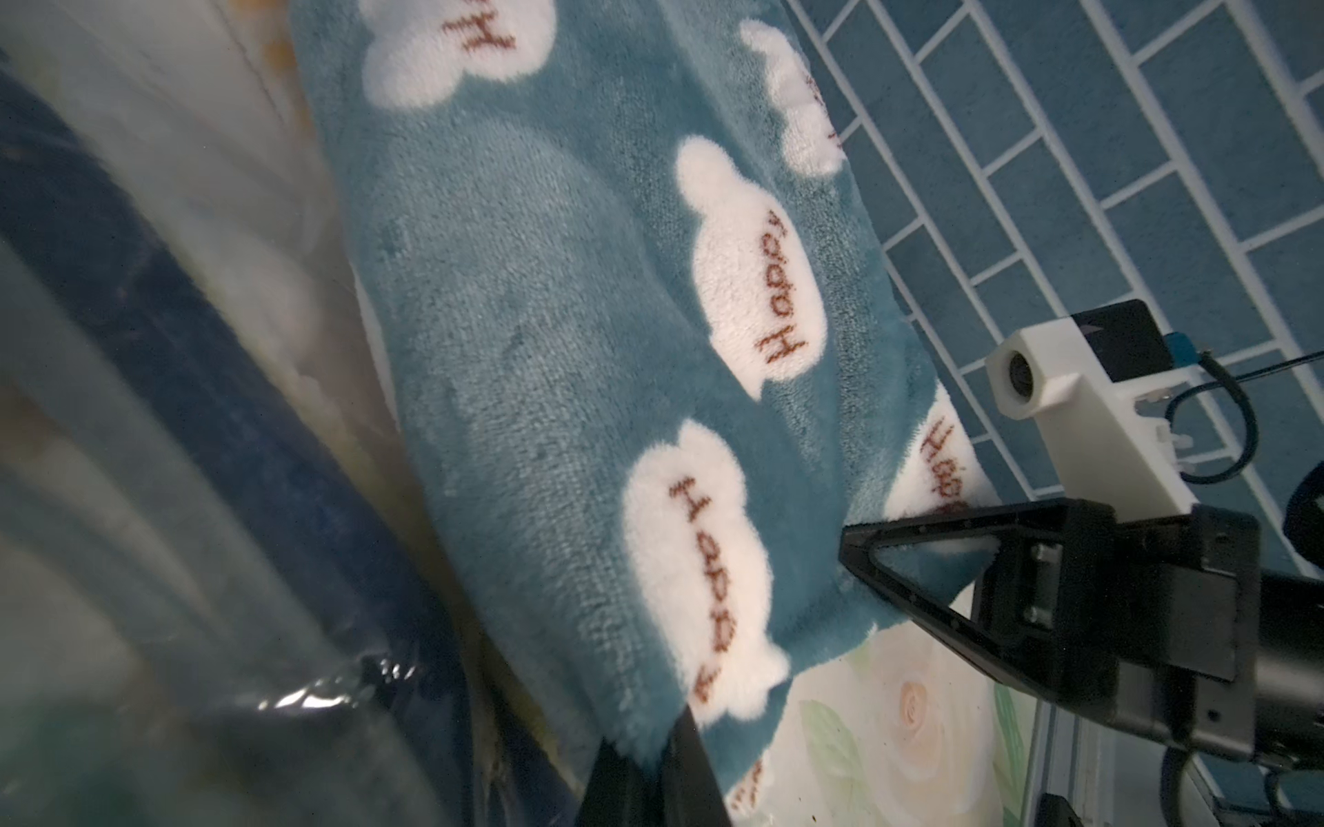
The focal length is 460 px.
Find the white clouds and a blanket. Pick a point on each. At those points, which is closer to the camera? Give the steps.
White clouds: at (716, 237), depth ≈ 15.5 cm
Blanket: at (530, 402), depth ≈ 9.3 cm
Comparison: 9.3 < 15.5
Closer: blanket
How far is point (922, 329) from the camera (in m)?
0.411
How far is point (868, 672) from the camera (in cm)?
25.2
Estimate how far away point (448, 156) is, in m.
0.107
